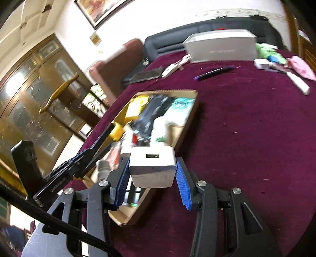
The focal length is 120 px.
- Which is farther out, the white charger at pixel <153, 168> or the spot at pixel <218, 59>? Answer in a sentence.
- Of the two, the white charger at pixel <153, 168> and the spot at pixel <218, 59>, the farther is the spot at pixel <218, 59>.
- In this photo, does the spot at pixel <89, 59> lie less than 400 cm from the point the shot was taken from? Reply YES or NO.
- YES
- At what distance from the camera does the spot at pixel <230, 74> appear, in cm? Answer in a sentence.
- Seen from the camera, the spot at pixel <230, 74> lies at a depth of 29.5 cm.
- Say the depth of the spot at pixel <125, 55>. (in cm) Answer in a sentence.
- The distance between the lens and the spot at pixel <125, 55> is 139.2 cm.
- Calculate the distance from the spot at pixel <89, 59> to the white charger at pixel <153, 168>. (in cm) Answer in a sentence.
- From the spot at pixel <89, 59> to the white charger at pixel <153, 168> it is 321.6 cm.
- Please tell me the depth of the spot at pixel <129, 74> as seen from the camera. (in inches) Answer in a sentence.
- The range from the camera to the spot at pixel <129, 74> is 56.6 in.
